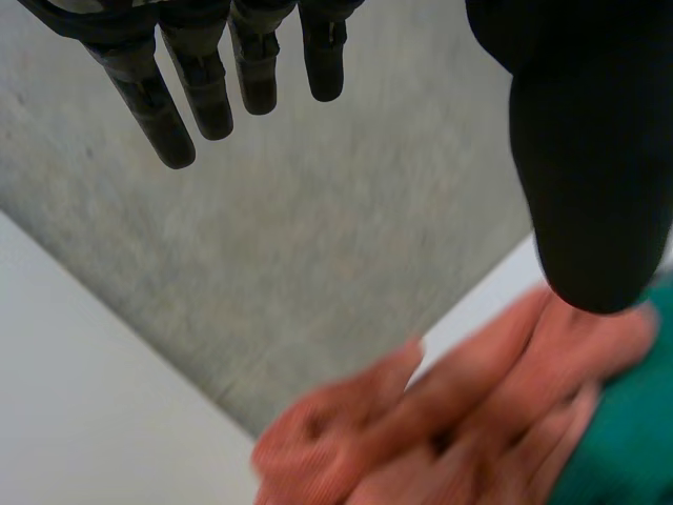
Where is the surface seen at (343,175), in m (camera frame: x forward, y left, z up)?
(0.537, -0.007, 0.105)

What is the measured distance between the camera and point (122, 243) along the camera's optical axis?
1.685ft

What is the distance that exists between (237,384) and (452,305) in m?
0.317

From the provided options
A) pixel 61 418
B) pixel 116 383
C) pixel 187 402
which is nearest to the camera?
pixel 61 418

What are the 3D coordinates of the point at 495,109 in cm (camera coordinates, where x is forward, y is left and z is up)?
(55.1, -21.2, 19.6)

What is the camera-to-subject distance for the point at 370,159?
539mm

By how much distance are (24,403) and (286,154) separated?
0.366 meters

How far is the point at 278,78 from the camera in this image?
0.511 m

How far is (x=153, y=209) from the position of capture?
0.513 metres

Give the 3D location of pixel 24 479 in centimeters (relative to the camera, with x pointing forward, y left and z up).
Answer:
(27.5, 21.0, -15.0)

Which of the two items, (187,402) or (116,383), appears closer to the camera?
(116,383)

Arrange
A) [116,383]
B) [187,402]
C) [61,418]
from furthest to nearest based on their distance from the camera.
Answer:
[187,402] > [116,383] > [61,418]

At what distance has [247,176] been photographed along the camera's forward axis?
1.713 ft

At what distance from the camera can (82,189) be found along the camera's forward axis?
1.639ft

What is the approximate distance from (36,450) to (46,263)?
10.25 inches

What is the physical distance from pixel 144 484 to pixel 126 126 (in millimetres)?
392

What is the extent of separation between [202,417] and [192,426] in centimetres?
3.1

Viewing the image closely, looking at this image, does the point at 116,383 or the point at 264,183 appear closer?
the point at 116,383

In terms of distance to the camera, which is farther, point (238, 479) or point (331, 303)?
point (331, 303)

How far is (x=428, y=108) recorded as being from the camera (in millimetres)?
540

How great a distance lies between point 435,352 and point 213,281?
0.981ft

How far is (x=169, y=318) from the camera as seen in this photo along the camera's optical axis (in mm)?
534

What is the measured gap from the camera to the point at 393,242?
55.8cm
